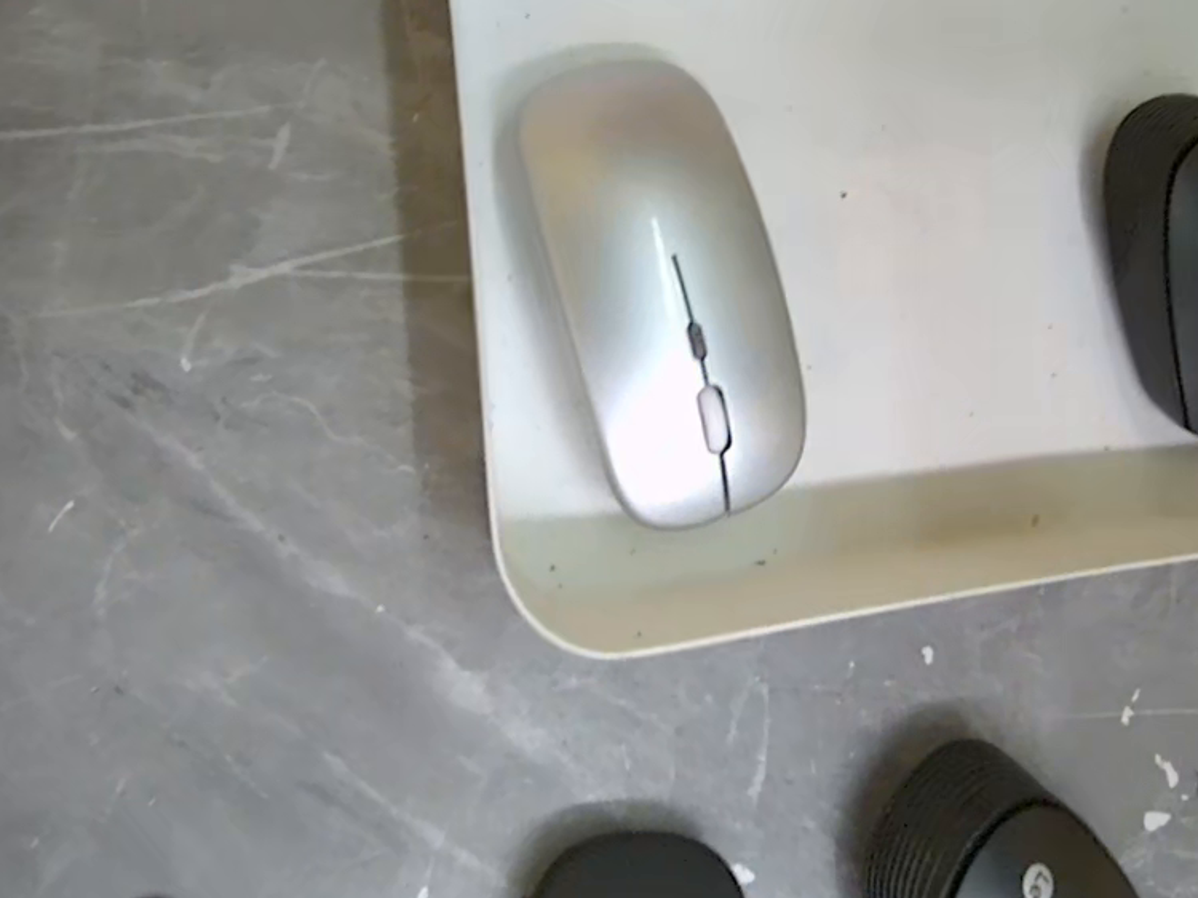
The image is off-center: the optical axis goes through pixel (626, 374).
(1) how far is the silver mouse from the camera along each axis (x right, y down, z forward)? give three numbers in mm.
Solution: (1, -41, 260)
